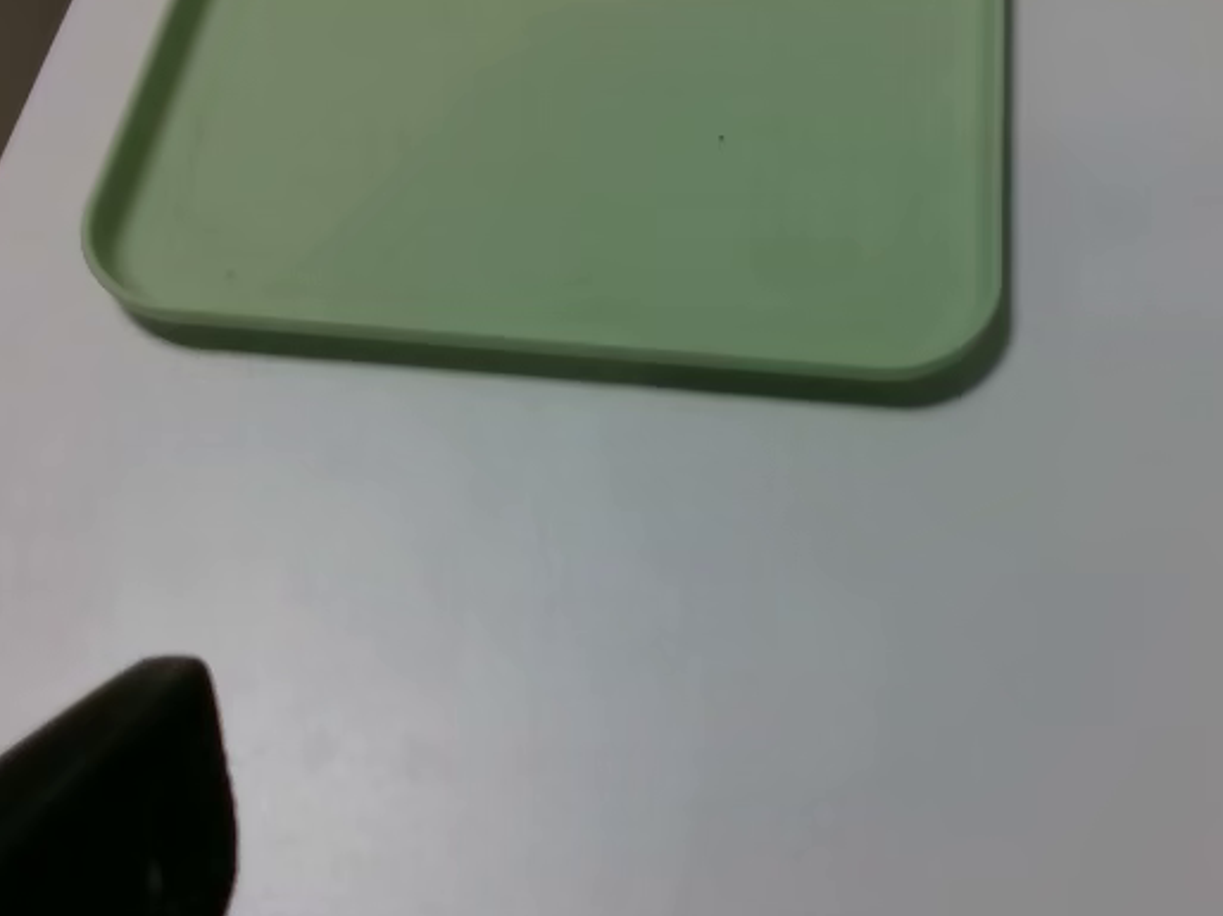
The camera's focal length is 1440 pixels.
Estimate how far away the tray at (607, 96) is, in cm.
43.7
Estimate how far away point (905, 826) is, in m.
0.334
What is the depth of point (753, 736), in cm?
34.6
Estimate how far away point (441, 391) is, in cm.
39.5
